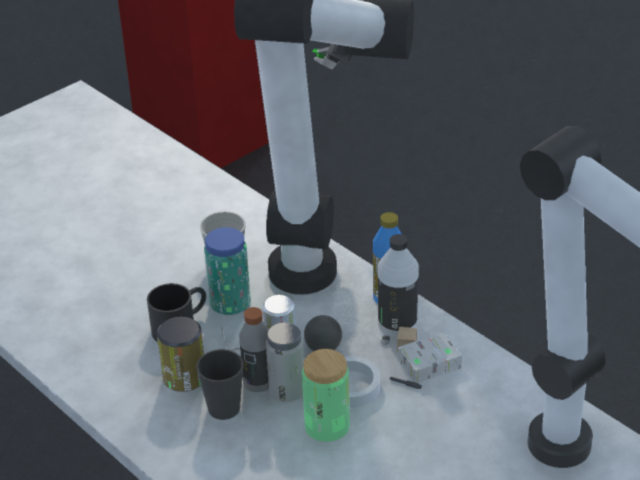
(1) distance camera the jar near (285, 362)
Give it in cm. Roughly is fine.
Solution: about 220 centimetres
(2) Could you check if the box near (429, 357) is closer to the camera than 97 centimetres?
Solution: nope
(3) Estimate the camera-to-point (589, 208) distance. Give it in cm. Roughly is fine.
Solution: about 184 centimetres
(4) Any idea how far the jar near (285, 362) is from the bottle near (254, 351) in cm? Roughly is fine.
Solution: about 6 centimetres
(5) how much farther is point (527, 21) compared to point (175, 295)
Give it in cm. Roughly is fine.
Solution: about 263 centimetres
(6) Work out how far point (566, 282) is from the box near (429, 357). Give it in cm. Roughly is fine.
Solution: about 41 centimetres
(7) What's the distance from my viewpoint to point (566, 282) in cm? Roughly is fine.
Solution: about 195 centimetres
